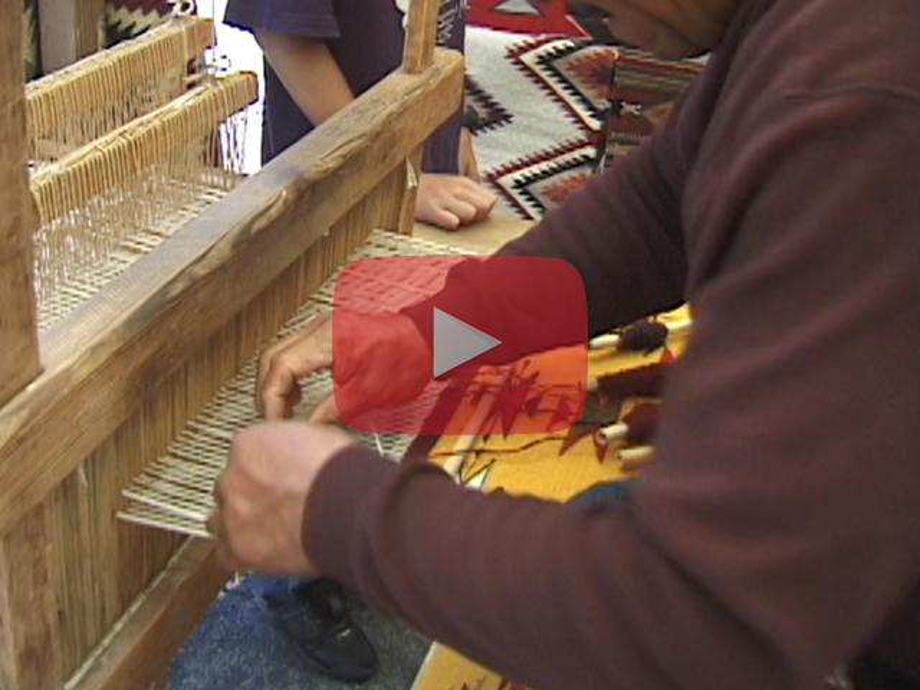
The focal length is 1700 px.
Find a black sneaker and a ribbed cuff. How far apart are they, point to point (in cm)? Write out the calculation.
Black sneaker: at (319, 627), depth ≈ 213.4 cm
Ribbed cuff: at (341, 509), depth ≈ 127.6 cm
Gap across the image ≈ 24.6 cm
Depth gap = 213.4 - 127.6 = 85.8 cm
Distance = √(gap across the image² + depth gap²) = √(24.6² + 85.8²) = 89.3 cm
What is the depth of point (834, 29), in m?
1.139
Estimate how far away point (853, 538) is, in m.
1.151
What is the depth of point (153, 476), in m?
1.557
